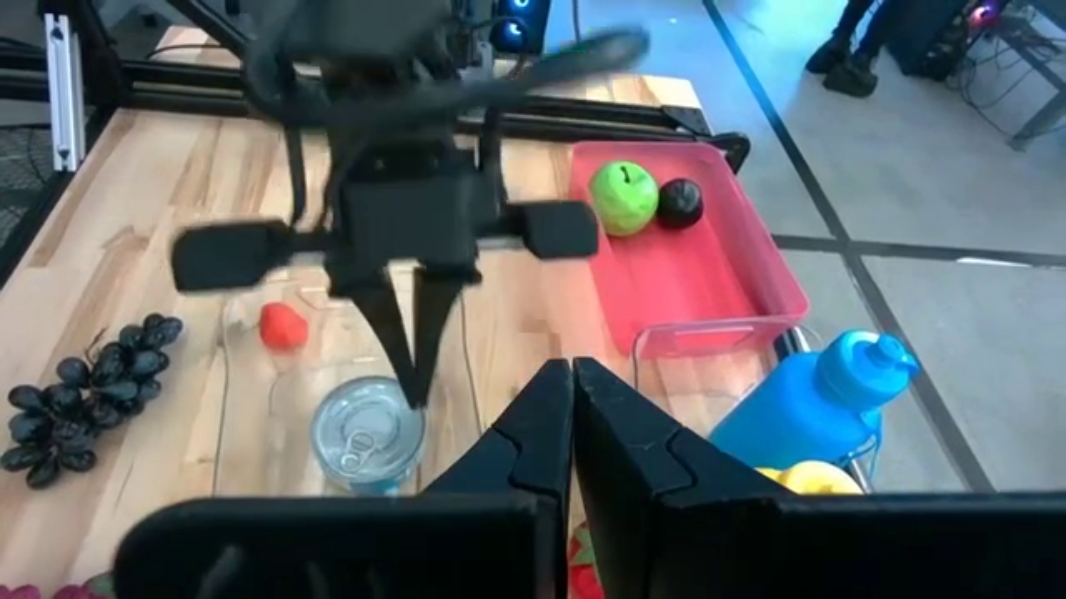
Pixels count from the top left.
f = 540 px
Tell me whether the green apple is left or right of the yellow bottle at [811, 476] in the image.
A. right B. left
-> B
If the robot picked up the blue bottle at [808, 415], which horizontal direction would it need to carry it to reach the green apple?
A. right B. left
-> B
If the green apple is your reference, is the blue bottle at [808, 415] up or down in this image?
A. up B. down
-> B
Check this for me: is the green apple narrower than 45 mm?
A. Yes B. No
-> B
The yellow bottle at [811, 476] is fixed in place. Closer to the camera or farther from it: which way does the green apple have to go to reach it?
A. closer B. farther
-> A
